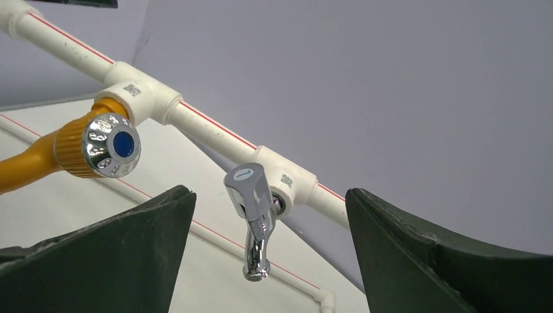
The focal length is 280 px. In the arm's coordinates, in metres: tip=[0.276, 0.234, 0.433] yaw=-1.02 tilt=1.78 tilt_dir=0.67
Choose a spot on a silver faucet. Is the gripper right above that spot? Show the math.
Silver faucet: pixel (258, 205)
Where the gripper would land: below the picture
Offset right in the picture ≈ 0.010 m
Offset up in the picture ≈ 0.024 m
Picture right, in the arm's axes = (cos(yaw), sin(yaw)) = (cos(-1.02), sin(-1.02)) = (0.523, -0.852)
Picture up, in the arm's axes = (-sin(yaw), cos(yaw)) = (0.852, 0.523)
Move = offset right × picture right + offset up × picture up = 0.010 × (0.523, -0.852) + 0.024 × (0.852, 0.523) = (0.026, 0.004) m
Target = tip + move = (0.276, 0.234) + (0.026, 0.004) = (0.302, 0.238) m
Distance to move = √(0.026² + 0.004²) = 0.026 m
Lined up (within 0.02 m)? 0.026 ≥ 0.02, so no
